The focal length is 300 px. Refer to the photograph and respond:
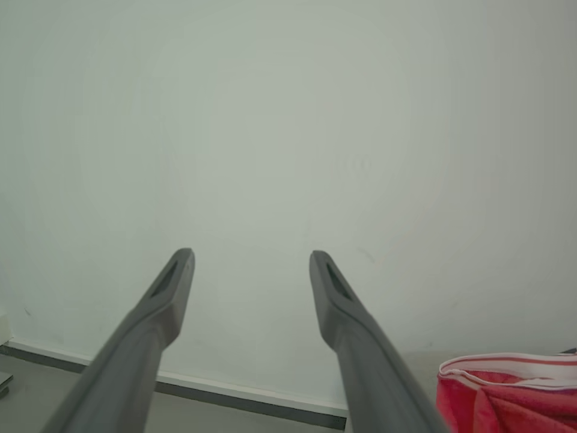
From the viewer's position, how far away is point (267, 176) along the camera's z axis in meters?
0.543

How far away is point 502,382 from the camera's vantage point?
0.263 m

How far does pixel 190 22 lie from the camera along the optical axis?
1.631ft

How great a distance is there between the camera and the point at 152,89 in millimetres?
533

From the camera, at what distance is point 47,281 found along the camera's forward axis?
0.684 metres

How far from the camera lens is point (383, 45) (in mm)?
471

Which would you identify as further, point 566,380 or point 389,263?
point 389,263

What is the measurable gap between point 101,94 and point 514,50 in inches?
27.37

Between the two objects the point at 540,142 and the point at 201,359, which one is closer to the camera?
the point at 540,142

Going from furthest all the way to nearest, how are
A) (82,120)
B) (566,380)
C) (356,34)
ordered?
(82,120) > (356,34) > (566,380)

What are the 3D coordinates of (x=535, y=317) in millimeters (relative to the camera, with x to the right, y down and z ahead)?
(435, 179, 535)

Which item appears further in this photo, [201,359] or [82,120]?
[201,359]

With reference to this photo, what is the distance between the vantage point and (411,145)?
499 mm

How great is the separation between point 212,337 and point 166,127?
1.540ft

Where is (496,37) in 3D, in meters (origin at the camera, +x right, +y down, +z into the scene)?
(0.292, -0.252, 0.448)

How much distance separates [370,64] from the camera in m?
0.479

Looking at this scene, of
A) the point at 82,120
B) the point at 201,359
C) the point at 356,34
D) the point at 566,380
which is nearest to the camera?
the point at 566,380

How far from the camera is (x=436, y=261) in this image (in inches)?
21.18

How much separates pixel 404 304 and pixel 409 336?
0.239 ft

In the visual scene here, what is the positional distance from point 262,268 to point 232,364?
0.887 feet

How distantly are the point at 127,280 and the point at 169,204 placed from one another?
23.4cm

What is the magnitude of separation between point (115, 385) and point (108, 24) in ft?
2.210

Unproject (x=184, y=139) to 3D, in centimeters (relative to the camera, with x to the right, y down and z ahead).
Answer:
(-20.0, -14.8, 54.7)
